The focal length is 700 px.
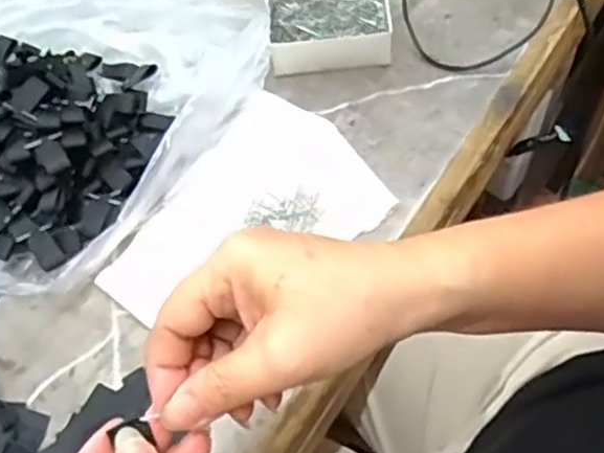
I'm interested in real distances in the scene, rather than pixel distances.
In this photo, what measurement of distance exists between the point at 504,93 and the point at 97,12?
0.346 meters

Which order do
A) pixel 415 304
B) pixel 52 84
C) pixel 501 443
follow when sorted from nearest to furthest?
pixel 415 304 < pixel 501 443 < pixel 52 84

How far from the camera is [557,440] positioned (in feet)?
1.129

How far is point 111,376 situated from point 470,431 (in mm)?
250

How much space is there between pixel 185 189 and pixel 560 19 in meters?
0.324

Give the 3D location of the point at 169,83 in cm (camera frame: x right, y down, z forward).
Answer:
(-10.8, -11.7, 56.7)

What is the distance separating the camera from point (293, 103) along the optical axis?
566 mm

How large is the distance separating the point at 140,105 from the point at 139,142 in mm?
34

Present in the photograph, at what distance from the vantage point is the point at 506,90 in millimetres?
522

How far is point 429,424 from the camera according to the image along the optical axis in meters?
0.538

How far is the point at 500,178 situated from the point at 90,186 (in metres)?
0.481

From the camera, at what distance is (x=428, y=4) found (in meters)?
0.599

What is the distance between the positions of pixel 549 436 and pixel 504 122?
241 millimetres

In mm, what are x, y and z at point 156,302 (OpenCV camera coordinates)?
(-101, 52, 494)

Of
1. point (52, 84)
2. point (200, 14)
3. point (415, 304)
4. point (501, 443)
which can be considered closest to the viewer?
point (415, 304)

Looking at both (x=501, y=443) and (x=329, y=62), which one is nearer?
(x=501, y=443)

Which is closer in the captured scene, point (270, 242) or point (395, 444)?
point (270, 242)

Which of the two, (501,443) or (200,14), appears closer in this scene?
(501,443)

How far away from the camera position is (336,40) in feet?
1.786

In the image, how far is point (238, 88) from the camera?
55.5 cm

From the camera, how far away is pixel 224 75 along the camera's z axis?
55.5 centimetres

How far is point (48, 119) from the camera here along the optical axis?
0.507 m

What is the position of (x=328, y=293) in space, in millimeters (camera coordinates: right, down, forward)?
(10, 26, 271)
